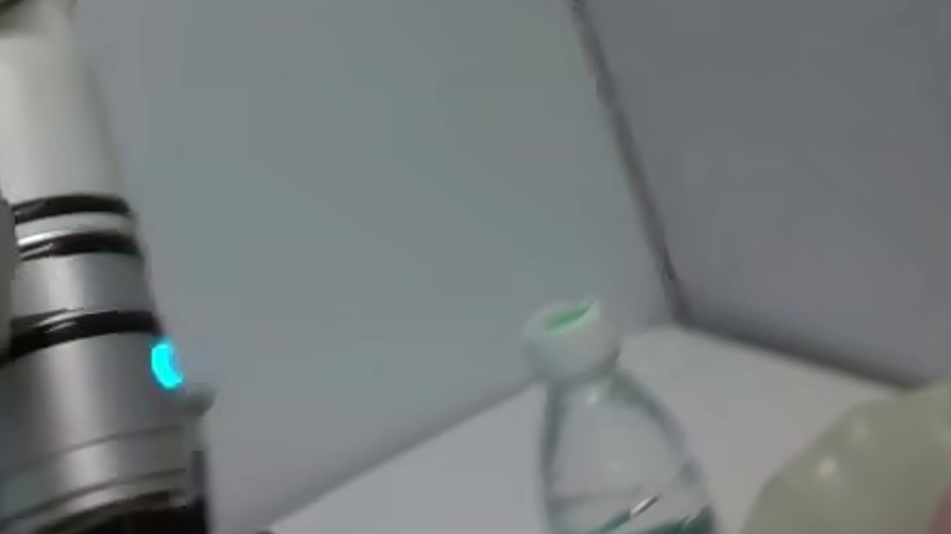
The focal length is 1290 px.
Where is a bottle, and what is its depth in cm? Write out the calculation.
Location: (620, 500)
Edges: (544, 490), (686, 453)
Span in pixels = √((686 − 544)² + (490 − 453)²) = 147 px
True span ≈ 5.3 cm
Depth = focal length × true span ÷ span in pixels = 1290 × 5.3 ÷ 147 = 46.5 cm
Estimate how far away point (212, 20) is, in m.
0.848
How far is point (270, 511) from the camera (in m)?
0.868
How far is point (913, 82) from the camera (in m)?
0.626
